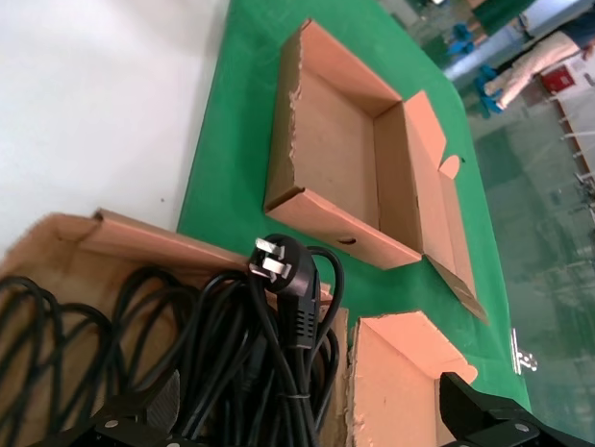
Give me the depth of the moulded plug near (x=282, y=263). (Unit: cm) -> 23.5 cm
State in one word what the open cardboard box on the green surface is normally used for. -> Packaging
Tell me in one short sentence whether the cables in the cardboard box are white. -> No, the cables are black.
How far is the moulded plug near (x=282, y=263) to the point at (x=421, y=316) in cm? -> 15.8 cm
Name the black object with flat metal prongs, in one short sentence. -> It is a power plug.
